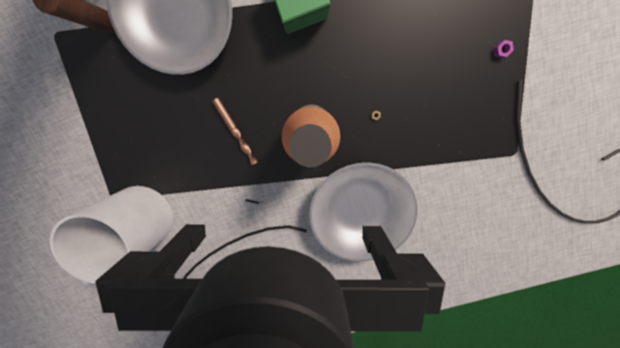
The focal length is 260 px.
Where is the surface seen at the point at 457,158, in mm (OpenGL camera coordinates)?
(196, 21, -342)

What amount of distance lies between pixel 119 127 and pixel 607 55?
1.989 feet

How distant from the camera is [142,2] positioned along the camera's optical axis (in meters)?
0.290

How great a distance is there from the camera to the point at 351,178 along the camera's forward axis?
0.344 m

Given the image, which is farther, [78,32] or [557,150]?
[557,150]

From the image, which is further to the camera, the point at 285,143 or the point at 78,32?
the point at 78,32

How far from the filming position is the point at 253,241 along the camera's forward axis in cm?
38.0

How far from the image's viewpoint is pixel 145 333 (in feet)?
1.412

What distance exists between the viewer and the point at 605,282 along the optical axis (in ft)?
4.668

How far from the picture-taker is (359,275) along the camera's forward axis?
395 millimetres

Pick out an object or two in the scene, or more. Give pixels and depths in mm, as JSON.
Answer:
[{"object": "cylinder", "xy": [77, 13], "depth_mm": 251}, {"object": "nut", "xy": [507, 48], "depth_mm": 302}, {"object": "mug", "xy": [101, 243], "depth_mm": 337}, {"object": "bottle", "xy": [310, 136], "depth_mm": 181}, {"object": "bowl", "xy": [360, 206], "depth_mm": 358}]

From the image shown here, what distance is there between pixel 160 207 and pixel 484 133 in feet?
1.431

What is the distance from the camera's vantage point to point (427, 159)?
1.126ft

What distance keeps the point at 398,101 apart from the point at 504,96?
0.130 metres

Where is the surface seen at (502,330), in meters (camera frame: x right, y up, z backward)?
(1.130, -0.919, -1.519)

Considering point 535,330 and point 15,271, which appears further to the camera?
point 535,330

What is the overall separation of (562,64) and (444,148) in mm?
163

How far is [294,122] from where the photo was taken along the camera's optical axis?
8.29 inches
